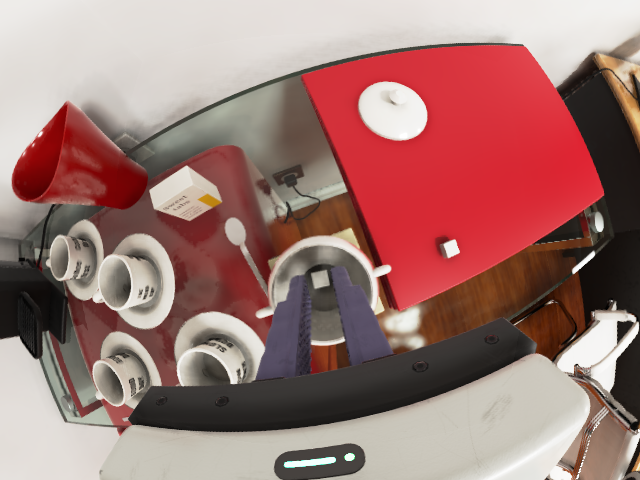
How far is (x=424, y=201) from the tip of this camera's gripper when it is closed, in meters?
0.146

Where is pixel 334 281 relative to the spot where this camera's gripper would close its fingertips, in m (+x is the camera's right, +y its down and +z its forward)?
(0.009, -0.008, -0.032)

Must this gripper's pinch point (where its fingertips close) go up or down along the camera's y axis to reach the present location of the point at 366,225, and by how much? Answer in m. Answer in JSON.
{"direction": "up", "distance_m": 0.050}

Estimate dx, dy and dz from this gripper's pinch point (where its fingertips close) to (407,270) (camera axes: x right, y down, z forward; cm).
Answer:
(8.8, -0.5, 5.1)

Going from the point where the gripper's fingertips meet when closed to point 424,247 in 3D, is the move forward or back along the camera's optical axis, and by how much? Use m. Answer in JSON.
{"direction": "forward", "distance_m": 0.052}

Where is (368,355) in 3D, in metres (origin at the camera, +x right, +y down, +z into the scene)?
(0.018, 0.043, 0.090)

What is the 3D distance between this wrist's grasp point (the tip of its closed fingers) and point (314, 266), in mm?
48

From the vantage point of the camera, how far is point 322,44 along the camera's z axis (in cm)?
29.4

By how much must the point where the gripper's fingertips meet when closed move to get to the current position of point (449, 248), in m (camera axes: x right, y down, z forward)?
(0.131, -0.027, 0.039)

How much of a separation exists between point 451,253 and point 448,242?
0.012 metres

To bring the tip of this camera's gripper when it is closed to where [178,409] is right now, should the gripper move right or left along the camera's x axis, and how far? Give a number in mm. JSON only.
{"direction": "left", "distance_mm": 44}

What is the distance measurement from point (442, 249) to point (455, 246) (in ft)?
0.047

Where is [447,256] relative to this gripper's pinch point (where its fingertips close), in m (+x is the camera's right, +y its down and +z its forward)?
(0.128, -0.019, 0.039)

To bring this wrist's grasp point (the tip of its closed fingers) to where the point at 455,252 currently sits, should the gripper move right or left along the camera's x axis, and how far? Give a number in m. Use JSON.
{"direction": "right", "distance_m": 0.138}

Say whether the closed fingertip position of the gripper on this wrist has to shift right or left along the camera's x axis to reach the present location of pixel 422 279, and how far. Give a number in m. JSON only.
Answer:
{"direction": "right", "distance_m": 0.105}

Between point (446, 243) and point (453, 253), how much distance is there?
0.013m

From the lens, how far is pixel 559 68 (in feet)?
1.416

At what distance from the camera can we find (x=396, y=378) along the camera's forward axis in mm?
62

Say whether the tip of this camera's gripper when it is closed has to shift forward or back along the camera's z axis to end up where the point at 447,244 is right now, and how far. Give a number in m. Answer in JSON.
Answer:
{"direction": "forward", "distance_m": 0.040}

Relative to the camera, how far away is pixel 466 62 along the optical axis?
0.914ft
